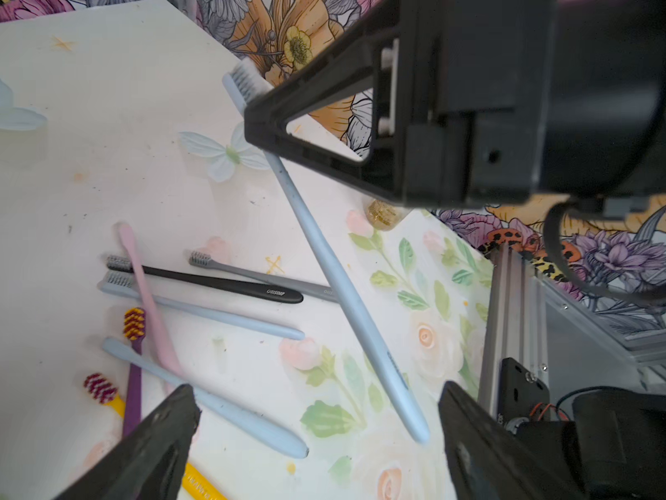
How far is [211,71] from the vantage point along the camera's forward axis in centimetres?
41.8

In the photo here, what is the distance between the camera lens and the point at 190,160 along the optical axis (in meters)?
0.332

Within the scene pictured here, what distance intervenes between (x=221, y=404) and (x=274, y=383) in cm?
4.8

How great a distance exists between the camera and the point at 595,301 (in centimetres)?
54.0

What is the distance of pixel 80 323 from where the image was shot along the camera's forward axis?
0.719 ft

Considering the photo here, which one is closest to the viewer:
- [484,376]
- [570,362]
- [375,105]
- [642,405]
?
[375,105]

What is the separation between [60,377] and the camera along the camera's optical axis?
201 mm

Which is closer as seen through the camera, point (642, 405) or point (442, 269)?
point (642, 405)

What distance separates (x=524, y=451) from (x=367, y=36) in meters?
0.122

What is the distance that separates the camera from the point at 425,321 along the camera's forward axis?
37.1 centimetres

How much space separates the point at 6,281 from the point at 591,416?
1.593ft

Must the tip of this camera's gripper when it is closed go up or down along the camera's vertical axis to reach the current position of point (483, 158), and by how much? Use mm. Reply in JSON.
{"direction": "up", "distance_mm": 67}

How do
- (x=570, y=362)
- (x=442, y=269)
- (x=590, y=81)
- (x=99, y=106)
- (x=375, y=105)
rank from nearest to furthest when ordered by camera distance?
1. (x=590, y=81)
2. (x=375, y=105)
3. (x=99, y=106)
4. (x=442, y=269)
5. (x=570, y=362)

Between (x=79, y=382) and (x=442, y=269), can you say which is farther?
(x=442, y=269)

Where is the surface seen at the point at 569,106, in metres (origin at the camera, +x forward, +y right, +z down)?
(0.079, 0.065, -0.037)

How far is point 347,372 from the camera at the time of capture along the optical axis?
0.972 feet

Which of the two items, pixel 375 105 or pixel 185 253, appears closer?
pixel 375 105

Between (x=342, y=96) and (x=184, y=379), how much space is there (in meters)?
0.237

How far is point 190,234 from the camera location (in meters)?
0.291

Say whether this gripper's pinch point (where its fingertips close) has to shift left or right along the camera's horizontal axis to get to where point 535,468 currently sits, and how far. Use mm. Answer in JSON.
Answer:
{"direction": "right", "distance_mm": 50}

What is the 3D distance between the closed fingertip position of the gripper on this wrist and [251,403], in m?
0.182

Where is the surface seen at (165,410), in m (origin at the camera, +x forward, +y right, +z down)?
(0.078, -0.047, 0.042)

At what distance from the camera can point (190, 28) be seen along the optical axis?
1.458ft

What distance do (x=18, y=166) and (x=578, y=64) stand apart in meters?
0.404

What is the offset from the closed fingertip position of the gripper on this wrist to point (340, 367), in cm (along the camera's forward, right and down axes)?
(19.9, 1.1, 6.6)

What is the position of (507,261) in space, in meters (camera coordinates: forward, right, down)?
(0.512, 0.307, 0.018)

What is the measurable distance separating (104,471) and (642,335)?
0.782 m
